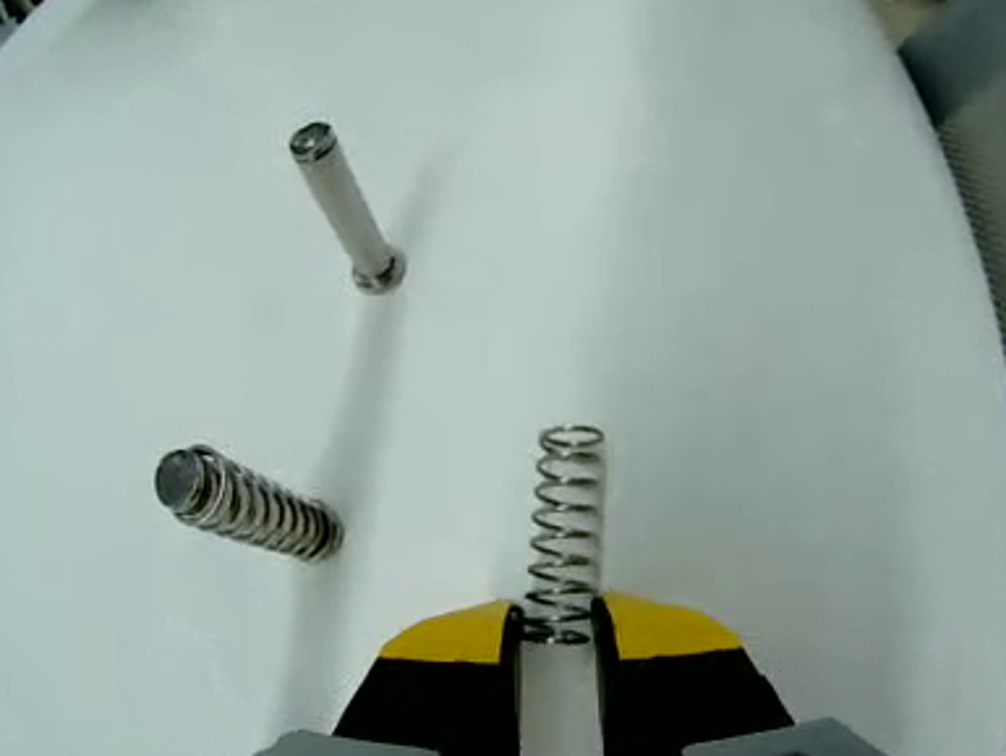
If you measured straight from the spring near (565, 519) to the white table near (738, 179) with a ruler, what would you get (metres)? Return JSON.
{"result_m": 0.128}
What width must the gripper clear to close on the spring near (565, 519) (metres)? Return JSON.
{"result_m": 0.016}
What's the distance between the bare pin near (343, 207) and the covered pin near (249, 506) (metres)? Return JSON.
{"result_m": 0.080}
